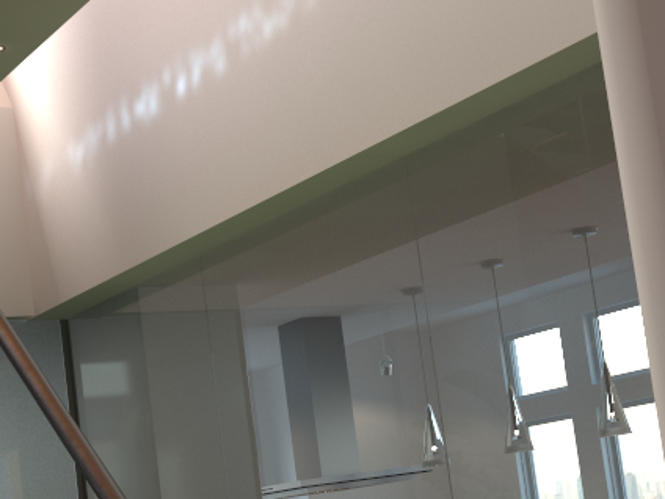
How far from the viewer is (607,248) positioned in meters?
3.01

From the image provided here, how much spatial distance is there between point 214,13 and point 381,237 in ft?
3.09

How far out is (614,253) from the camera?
118 inches

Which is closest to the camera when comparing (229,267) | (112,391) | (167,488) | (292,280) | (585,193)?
(585,193)

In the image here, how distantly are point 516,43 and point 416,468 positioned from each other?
1196mm

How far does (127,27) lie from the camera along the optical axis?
474 cm

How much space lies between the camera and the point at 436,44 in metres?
3.30

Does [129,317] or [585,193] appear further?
[129,317]

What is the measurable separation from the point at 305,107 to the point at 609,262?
1.12 metres

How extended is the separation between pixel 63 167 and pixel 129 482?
3.82 ft

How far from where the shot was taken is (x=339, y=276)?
394 cm

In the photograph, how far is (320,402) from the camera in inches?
159

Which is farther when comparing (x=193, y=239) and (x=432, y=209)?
(x=193, y=239)

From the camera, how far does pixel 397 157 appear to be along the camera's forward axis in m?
3.68

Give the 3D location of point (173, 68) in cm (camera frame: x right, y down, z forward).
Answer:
(-49, -56, 447)

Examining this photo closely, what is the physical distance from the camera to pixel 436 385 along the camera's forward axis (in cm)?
356

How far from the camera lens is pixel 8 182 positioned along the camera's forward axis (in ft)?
18.3

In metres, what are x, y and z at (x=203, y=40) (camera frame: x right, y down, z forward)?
(-0.38, -0.63, 4.30)

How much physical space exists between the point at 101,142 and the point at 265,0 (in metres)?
1.18

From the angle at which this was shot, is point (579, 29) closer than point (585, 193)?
Yes

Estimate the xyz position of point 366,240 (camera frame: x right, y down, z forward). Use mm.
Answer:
(93, -23, 3827)

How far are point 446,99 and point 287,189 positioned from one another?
754mm

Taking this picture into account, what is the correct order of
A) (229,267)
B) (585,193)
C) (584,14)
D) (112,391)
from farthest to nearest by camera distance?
1. (112,391)
2. (229,267)
3. (585,193)
4. (584,14)
